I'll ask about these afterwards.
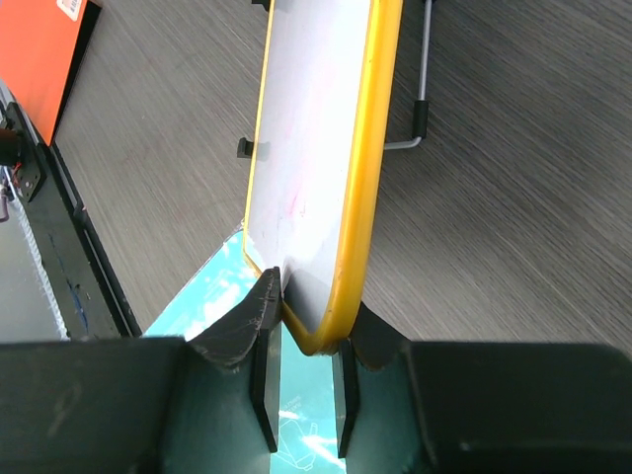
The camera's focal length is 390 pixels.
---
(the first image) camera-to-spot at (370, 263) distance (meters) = 0.311
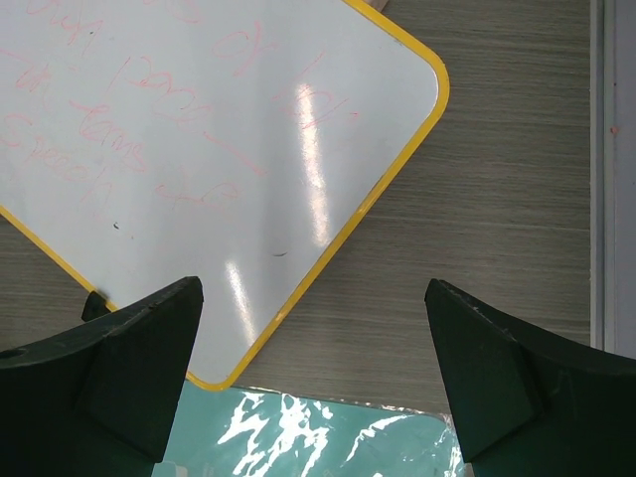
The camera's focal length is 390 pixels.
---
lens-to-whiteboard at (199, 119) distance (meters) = 0.251
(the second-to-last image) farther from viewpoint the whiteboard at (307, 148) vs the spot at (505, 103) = spot at (505, 103)
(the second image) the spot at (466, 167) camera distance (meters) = 0.355
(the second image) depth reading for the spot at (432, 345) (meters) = 0.335
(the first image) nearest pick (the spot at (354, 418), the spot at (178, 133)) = spot at (354, 418)
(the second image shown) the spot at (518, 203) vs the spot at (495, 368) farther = spot at (518, 203)
